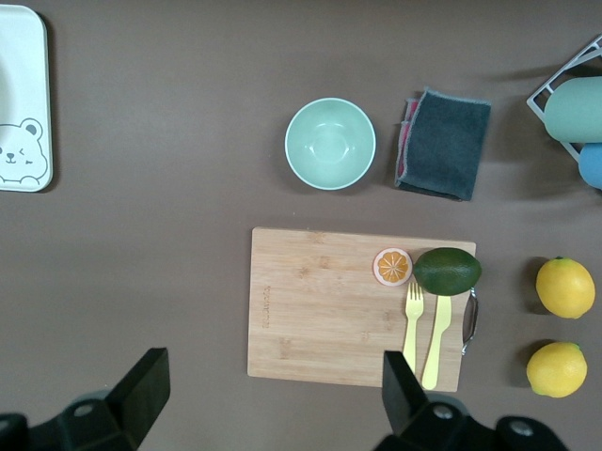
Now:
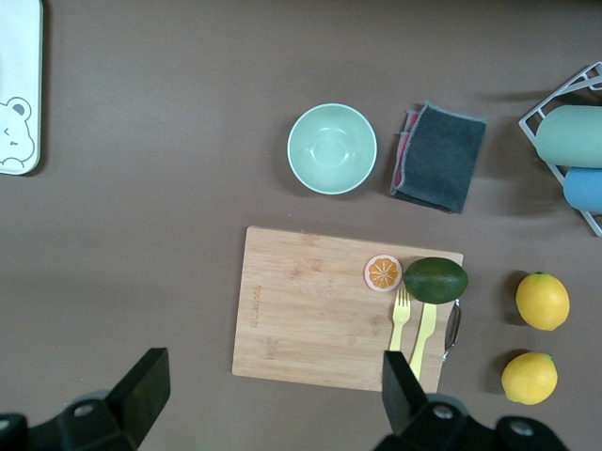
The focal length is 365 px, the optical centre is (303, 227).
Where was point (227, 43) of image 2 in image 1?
[221, 48]
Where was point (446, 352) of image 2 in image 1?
[464, 346]
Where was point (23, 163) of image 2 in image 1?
[38, 180]
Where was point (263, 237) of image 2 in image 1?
[269, 237]
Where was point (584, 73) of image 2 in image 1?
[595, 43]
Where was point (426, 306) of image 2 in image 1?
[440, 299]
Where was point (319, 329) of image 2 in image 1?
[331, 327]
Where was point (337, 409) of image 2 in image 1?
[355, 407]
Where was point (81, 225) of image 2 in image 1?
[94, 236]
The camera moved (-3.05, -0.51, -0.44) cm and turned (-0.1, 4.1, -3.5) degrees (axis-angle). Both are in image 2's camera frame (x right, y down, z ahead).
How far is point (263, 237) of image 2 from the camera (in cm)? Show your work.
Same point in image 1: (269, 237)
Lens distortion: small
Without the rotation = (269, 237) rotated by (0.1, -4.1, 3.5) degrees = (242, 234)
Parallax in x = 242 - 263 = -21 px
Pixels from centre = 242 - 303 = -61 px
Depth = (focal length * move right - pixels from centre * move ahead) / parallax = (365 * (-3.05) - (-61) * (-0.44)) / (-21) = (-1113.25 - 26.84) / (-21) = -1140.09 / (-21) = 54.3 cm
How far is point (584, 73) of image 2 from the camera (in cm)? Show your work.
Same point in image 1: (595, 43)
Lens distortion: small
Without the rotation = (595, 43) rotated by (0.1, -4.1, 3.5) degrees = (565, 68)
Parallax in x = 565 - 584 = -19 px
Pixels from centre = 565 - 303 = 262 px
Depth = (focal length * move right - pixels from centre * move ahead) / parallax = (365 * (-3.05) - 262 * (-0.44)) / (-19) = (-1113.25 - (-115.28)) / (-19) = -997.97 / (-19) = 52.5 cm
